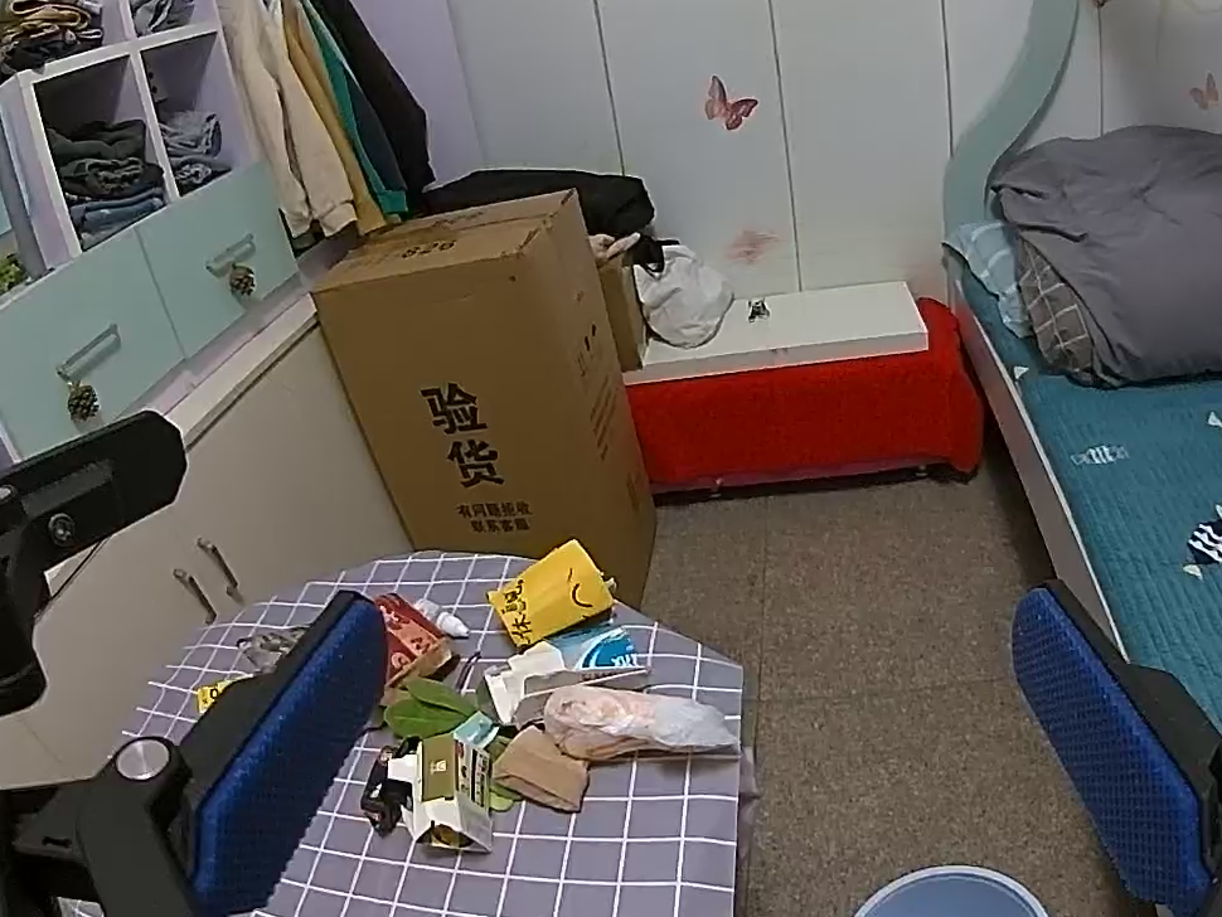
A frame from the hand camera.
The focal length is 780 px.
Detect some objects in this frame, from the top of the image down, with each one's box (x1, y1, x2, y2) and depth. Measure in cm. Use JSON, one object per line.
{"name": "large cardboard box", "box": [312, 193, 655, 603], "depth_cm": 128.5}
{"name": "white plastic bag", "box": [632, 243, 733, 348], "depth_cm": 174.7}
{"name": "red cloth", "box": [627, 299, 984, 493], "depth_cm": 168.0}
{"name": "yellow snack bag", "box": [489, 539, 614, 647], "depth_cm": 60.4}
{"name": "white plastic bag", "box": [542, 684, 738, 762], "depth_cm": 47.8}
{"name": "brown paper packet", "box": [493, 727, 588, 812], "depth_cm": 47.5}

